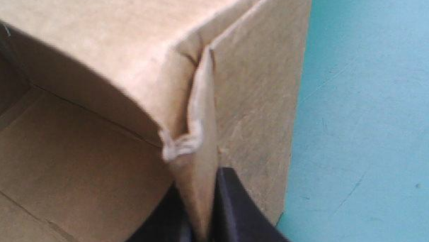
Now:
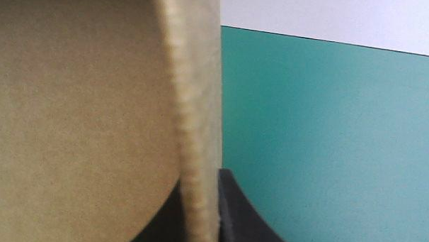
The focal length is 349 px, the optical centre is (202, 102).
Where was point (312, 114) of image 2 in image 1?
out of view
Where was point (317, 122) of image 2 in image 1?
out of view
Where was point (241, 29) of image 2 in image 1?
out of view
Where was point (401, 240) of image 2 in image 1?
[373, 9]
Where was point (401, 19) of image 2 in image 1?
out of view
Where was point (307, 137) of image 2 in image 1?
out of view
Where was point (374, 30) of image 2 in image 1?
out of view
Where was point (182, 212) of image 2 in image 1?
on the gripper
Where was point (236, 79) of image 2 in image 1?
out of view
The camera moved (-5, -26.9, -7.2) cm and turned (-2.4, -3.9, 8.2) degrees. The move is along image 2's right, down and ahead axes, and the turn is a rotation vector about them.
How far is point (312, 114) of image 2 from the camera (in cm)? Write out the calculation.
Match in image 1: out of view, so can't triangulate
Estimated depth ≈ 48.4 cm
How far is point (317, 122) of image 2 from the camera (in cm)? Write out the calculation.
Match in image 1: out of view, so can't triangulate
Estimated depth ≈ 47.6 cm
